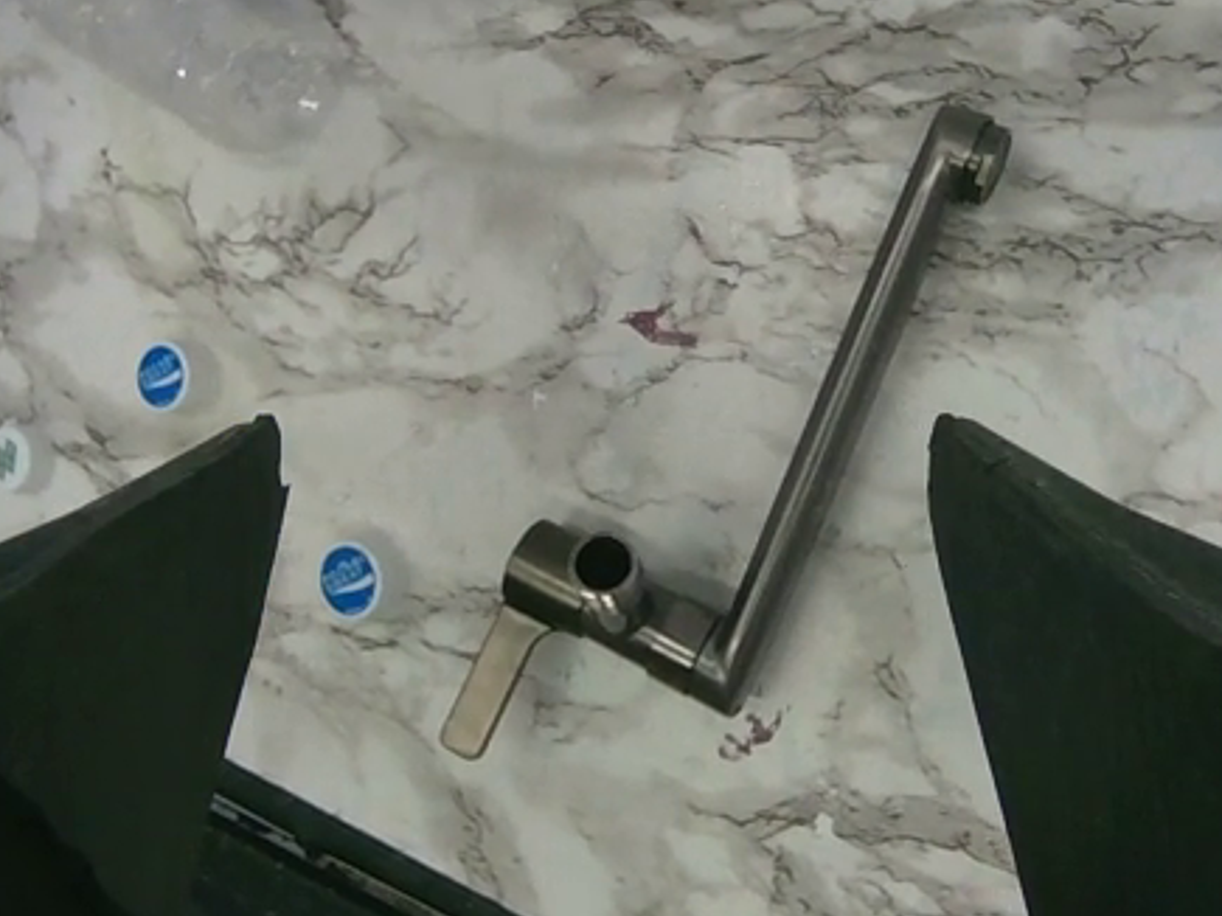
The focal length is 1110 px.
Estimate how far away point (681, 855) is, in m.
0.356
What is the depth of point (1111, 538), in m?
0.099
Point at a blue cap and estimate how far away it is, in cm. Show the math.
Pixel: (349, 571)
Endpoints: (351, 543), (351, 619)
Apparent size = 619 − 543 = 76 px
Physical size ≈ 2.7 cm
Distance = focal length × physical size ÷ apparent size = 1110 × 2.7 ÷ 76 = 39.4 cm
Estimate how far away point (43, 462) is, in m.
0.480
